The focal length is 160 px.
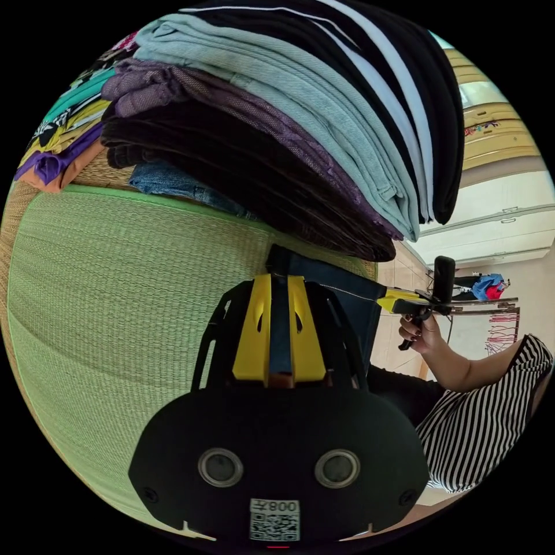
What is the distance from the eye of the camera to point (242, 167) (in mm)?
147

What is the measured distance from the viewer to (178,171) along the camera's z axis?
14.7cm

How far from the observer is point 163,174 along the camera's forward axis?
147 millimetres

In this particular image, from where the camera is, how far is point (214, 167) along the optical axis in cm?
14.1
